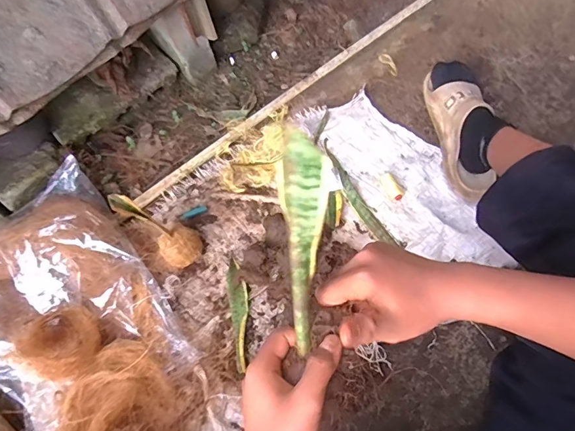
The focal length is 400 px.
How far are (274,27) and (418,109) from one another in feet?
1.308

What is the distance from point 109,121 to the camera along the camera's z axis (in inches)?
34.59

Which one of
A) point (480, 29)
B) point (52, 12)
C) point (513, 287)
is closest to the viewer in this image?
point (513, 287)

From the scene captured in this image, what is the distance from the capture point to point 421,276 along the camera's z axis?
34.2cm

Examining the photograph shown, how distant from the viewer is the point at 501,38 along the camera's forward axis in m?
0.953

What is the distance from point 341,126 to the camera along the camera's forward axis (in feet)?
2.881

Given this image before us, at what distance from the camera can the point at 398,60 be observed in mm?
940

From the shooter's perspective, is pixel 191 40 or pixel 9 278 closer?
pixel 9 278

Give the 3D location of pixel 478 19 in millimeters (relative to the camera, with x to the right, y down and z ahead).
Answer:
(457, -465, 971)

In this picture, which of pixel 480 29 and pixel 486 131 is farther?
pixel 480 29

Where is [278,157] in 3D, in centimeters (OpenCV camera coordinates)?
(-1.8, -12.0, 85.7)

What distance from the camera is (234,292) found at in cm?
74.0

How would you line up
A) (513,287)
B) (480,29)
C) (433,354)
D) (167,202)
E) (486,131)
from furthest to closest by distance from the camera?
(480,29)
(167,202)
(486,131)
(433,354)
(513,287)

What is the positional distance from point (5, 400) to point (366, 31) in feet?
3.420

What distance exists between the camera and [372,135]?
0.867m

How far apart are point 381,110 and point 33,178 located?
72.7 cm

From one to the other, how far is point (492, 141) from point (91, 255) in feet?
2.371

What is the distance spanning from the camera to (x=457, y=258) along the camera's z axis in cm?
73.2

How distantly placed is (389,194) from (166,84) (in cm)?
54.5

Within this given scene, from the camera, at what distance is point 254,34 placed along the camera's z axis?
3.126 feet

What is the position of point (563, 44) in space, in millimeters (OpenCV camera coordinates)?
(643, -395, 938)

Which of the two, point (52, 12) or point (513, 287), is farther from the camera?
point (52, 12)

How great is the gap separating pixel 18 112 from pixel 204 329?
0.439 meters
